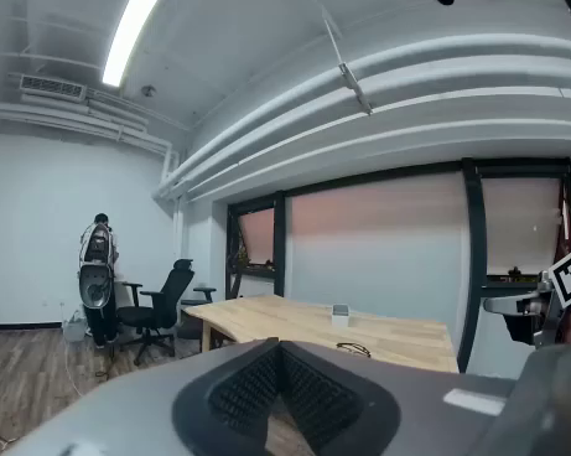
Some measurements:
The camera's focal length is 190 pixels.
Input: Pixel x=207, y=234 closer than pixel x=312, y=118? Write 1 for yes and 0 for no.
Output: 0
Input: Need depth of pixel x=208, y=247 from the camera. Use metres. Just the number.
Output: 2.33
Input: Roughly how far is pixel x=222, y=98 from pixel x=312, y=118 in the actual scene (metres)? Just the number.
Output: 1.95
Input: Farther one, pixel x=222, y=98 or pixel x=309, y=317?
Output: pixel x=222, y=98
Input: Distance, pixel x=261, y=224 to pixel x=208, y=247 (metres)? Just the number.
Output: 0.77
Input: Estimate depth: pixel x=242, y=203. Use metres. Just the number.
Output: 2.45
